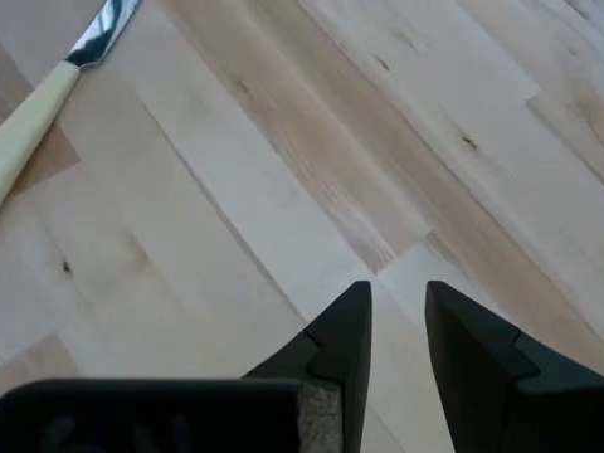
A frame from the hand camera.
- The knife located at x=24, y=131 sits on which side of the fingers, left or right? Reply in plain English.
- I'd say left.
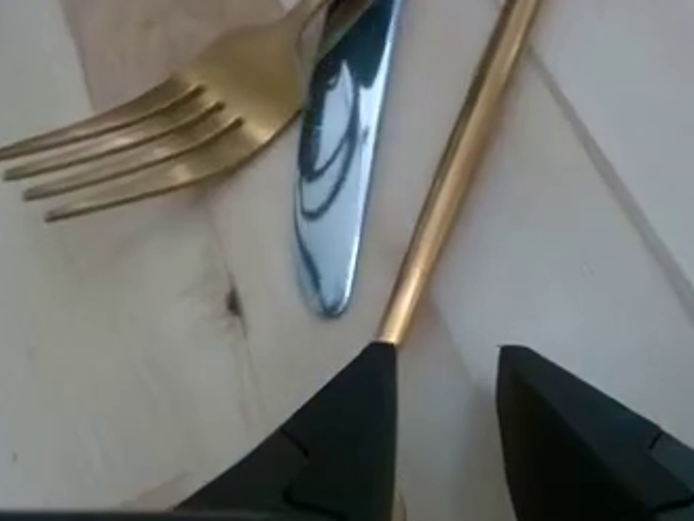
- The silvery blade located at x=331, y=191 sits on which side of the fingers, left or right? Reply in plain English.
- I'd say left.
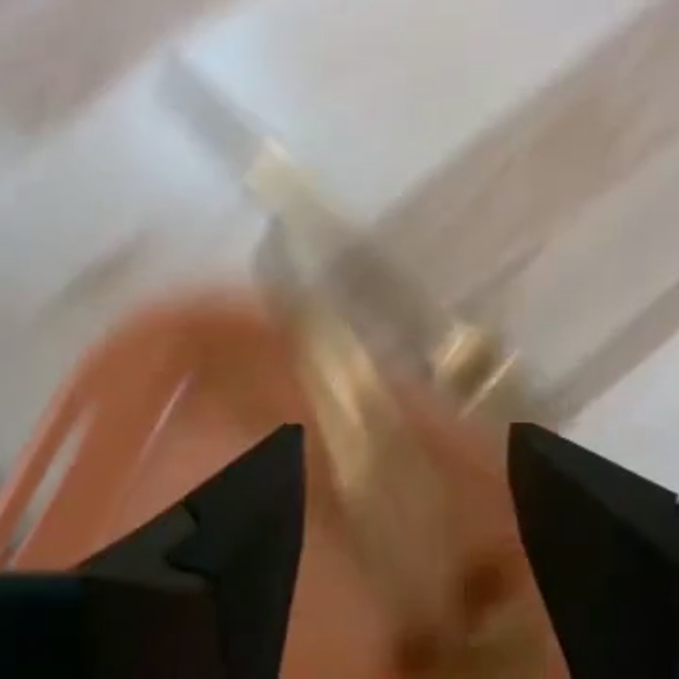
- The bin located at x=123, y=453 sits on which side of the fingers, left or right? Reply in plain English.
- I'd say left.
